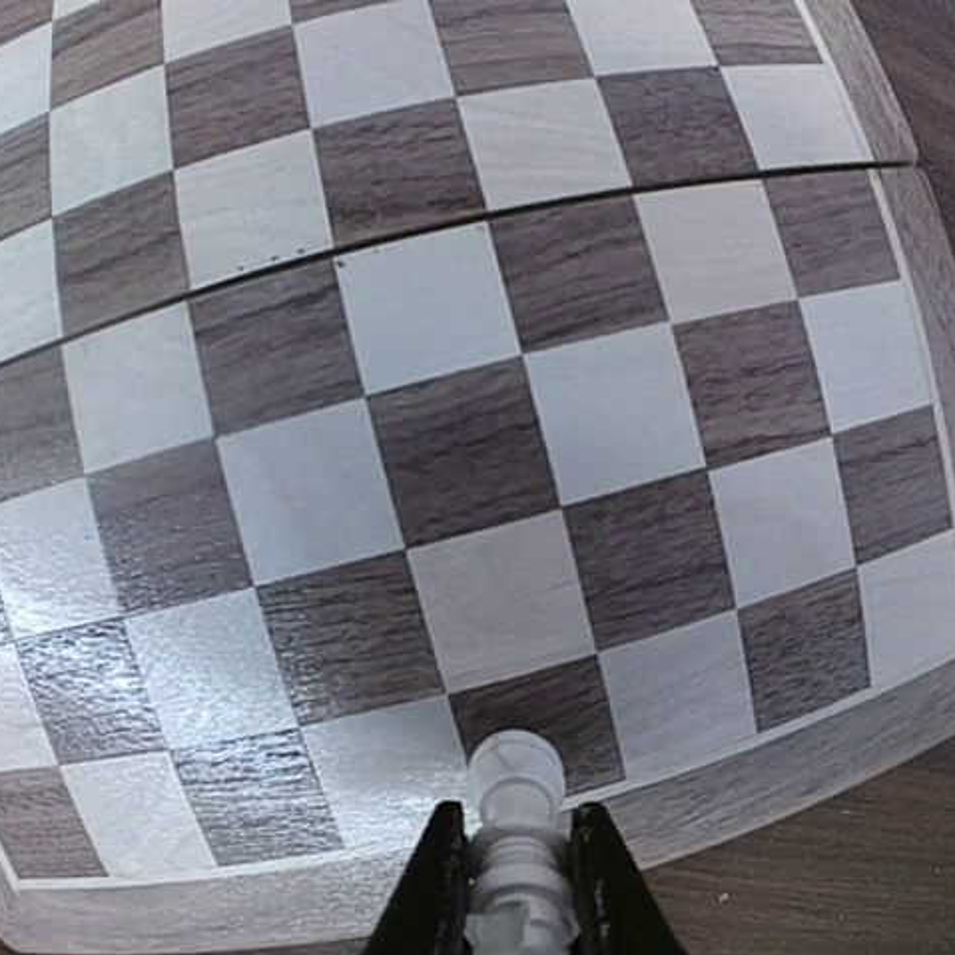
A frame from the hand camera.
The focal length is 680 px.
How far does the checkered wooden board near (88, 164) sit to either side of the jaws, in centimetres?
9.4 cm left
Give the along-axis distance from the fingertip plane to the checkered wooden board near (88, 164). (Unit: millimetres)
73 mm
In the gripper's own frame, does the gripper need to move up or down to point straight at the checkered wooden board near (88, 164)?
up
